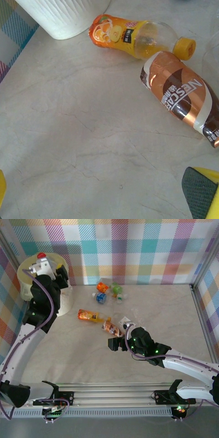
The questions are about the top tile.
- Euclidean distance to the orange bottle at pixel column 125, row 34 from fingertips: 27.5 centimetres
